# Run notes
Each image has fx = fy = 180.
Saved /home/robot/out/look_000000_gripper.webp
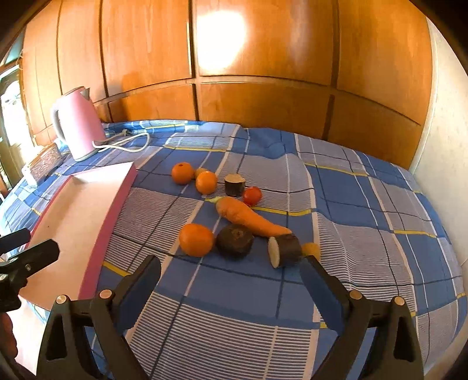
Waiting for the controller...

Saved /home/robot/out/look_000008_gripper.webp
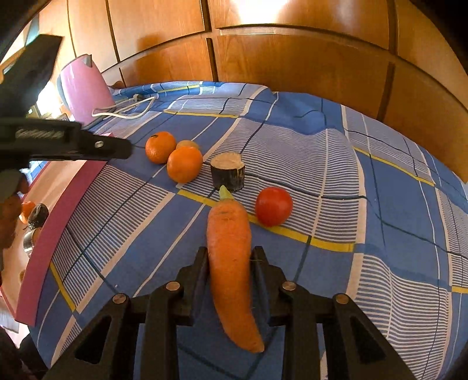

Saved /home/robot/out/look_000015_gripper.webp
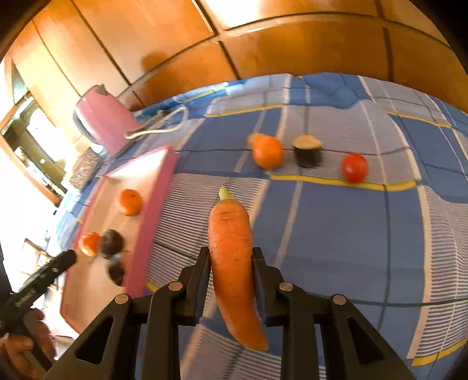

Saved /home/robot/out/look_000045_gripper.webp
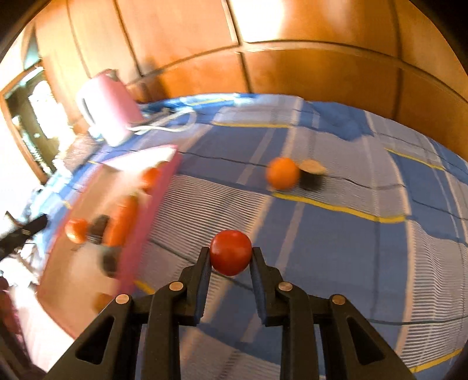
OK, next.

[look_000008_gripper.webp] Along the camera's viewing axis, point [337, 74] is 0.24 m out.
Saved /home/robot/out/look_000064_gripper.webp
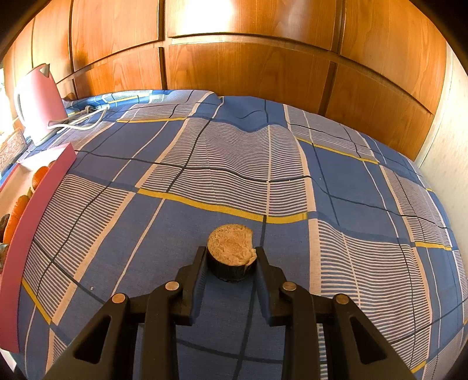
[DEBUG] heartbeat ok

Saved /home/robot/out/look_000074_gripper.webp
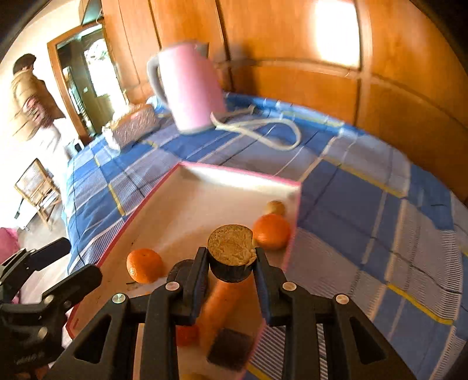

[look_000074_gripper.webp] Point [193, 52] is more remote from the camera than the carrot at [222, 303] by 0.15 m.
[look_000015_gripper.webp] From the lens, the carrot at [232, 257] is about 0.10 m away.
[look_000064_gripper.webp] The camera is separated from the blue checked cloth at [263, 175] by 0.19 m.
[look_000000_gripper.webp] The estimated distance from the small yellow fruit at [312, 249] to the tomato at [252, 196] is 0.11 m.
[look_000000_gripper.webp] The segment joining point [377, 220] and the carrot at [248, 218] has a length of 0.23 m.
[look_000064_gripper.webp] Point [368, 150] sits 0.25 m from the camera.
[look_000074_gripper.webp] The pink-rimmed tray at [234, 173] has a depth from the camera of 0.24 m.
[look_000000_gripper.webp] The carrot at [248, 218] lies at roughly 0.22 m from the camera.
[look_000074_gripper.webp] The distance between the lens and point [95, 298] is 0.15 m.
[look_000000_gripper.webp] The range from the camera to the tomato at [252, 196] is 0.25 m.
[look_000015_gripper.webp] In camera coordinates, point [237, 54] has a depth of 0.32 m.
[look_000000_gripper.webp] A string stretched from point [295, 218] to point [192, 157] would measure 0.25 m.
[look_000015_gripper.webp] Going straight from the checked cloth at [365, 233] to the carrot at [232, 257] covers 0.11 m.
